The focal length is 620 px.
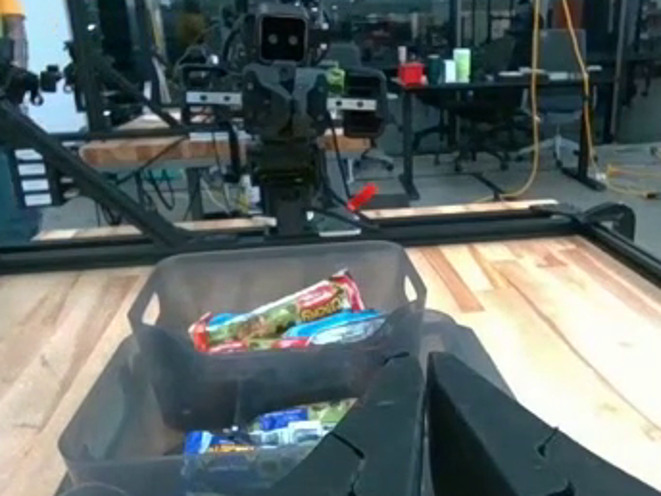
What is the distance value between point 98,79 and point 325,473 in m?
2.294

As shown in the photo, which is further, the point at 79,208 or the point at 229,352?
the point at 79,208

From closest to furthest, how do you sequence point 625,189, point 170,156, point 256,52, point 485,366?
point 485,366 → point 256,52 → point 170,156 → point 625,189

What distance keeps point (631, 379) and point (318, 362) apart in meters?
0.234

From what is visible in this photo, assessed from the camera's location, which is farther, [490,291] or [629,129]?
[629,129]

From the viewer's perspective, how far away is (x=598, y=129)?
196.63 inches

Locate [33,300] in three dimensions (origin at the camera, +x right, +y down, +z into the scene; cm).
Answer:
(-30.6, 5.6, 67.0)

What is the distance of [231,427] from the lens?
40.6 centimetres

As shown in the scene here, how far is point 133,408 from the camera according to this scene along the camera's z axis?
0.376 m

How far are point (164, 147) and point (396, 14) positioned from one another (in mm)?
3274

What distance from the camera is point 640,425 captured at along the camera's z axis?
38.7cm

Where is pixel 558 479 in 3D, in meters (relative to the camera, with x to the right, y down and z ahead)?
(0.023, 0.024, 0.061)

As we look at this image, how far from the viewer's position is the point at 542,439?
7.1 centimetres

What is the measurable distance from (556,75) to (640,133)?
109.3 cm

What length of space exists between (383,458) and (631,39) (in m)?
5.272

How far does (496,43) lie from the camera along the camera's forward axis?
4.529 meters

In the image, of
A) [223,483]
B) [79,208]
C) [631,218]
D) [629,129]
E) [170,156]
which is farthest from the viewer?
[629,129]

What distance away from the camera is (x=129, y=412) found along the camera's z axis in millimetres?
369

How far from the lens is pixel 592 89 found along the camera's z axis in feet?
15.354

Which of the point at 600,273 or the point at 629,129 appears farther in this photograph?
the point at 629,129

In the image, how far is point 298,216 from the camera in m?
0.754

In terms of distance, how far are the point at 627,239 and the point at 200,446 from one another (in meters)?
0.564

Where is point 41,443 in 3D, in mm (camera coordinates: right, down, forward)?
(-189, 128, 417)
